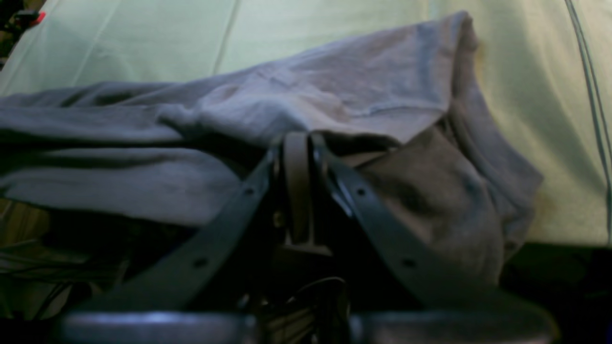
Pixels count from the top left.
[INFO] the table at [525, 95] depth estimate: 215 mm.
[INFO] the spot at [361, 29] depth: 286 mm.
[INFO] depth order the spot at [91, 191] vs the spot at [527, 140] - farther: The spot at [91, 191].
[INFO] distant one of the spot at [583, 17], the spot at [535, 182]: The spot at [583, 17].
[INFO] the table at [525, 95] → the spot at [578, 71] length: 47 mm.
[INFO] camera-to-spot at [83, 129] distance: 270 mm.
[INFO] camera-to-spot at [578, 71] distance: 212 mm.
